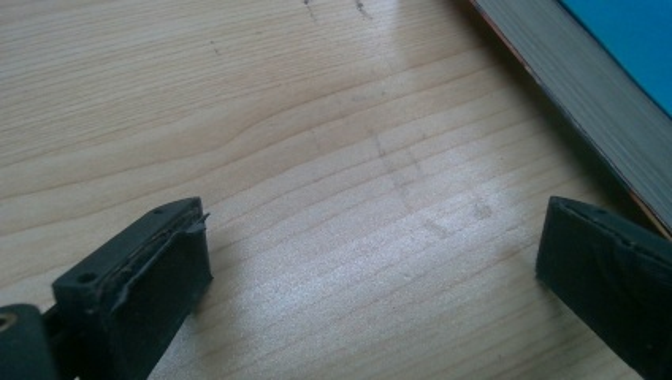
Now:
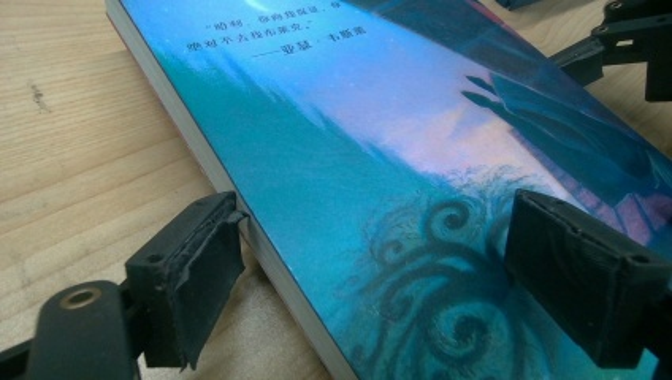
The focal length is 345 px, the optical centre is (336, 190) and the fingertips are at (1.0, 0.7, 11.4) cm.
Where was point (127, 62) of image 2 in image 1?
out of view
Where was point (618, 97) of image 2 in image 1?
out of view
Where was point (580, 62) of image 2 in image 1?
out of view
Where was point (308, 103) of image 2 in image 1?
out of view
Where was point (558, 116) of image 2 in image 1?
out of view
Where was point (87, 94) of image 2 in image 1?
[398, 5]
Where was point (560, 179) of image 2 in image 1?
out of view
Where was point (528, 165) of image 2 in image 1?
out of view
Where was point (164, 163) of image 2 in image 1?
[475, 69]
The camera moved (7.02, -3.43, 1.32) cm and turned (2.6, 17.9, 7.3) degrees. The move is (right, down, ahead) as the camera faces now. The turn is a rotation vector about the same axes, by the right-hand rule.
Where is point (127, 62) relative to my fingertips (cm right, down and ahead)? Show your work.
In image 1: out of view, so can't triangulate
Estimated depth ≈ 15.1 cm
Right of the camera ≈ -9.3 cm
Down from the camera ≈ -5.7 cm
From the fingertips = (right, down, depth) - fingertips = (-9.3, -5.7, 15.1) - (1.0, 0.7, 11.4) = (-10.3, -6.4, 3.7) cm
Would closing now pinch that exact spot? no
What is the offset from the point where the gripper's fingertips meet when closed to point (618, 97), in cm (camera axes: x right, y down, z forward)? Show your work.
In image 1: out of view, so can't triangulate
Estimated depth ≈ 23.1 cm
Right of the camera ≈ 19.1 cm
Down from the camera ≈ -6.3 cm
From the fingertips = (right, down, depth) - fingertips = (19.1, -6.3, 23.1) - (1.0, 0.7, 11.4) = (18.1, -7.0, 11.7) cm
Would closing now pinch that exact spot? no
